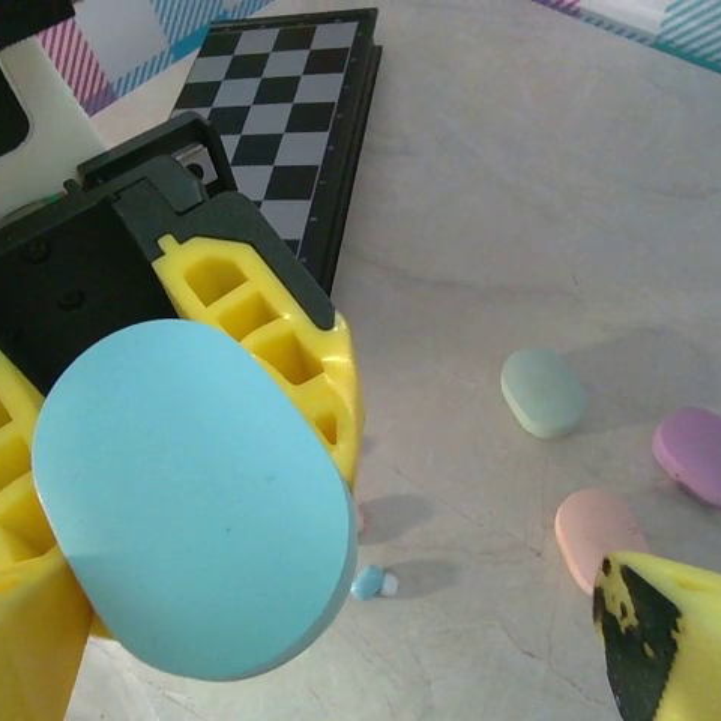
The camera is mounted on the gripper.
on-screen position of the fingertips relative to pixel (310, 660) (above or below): above
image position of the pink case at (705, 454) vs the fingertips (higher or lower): higher
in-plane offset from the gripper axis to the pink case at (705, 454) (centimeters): right: 20.6, then down: 11.8
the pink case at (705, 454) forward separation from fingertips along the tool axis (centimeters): 20.5
